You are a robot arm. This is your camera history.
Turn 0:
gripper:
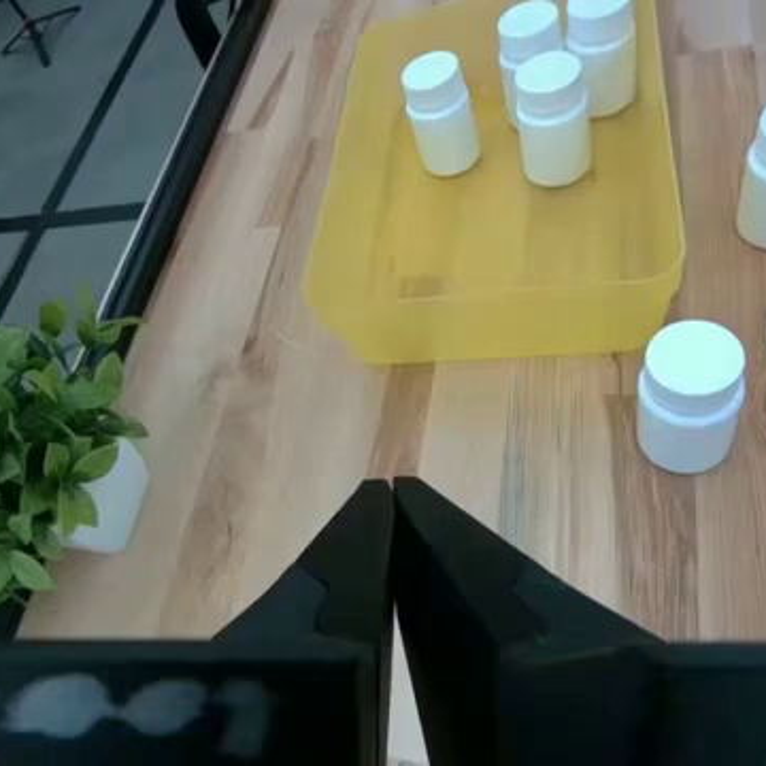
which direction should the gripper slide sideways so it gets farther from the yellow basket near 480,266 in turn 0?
left
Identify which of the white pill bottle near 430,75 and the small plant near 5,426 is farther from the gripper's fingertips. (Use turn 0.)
the white pill bottle
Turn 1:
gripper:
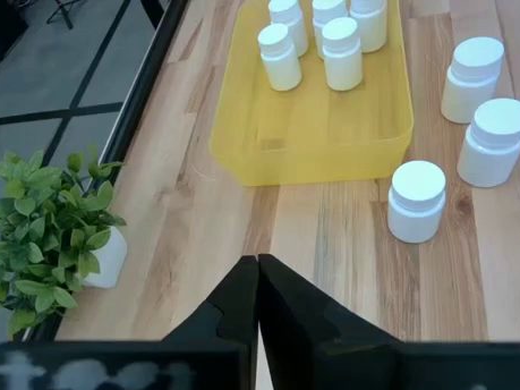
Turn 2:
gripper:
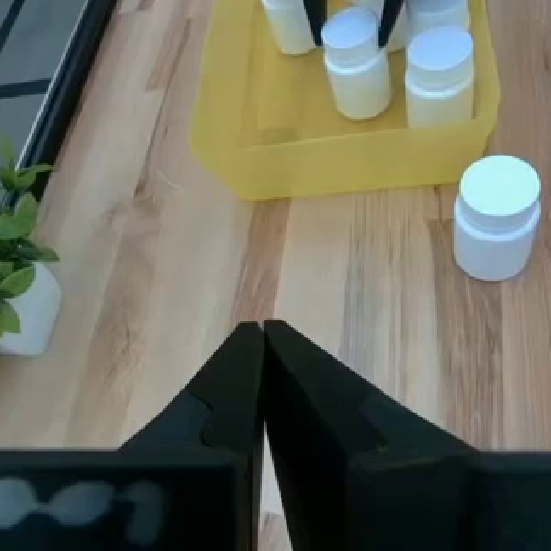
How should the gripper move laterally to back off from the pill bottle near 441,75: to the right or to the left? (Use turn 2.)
left
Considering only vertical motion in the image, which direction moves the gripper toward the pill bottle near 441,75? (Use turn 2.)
up
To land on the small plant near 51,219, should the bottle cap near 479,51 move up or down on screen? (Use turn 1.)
down
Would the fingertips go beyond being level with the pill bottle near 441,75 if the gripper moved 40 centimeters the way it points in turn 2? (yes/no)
yes
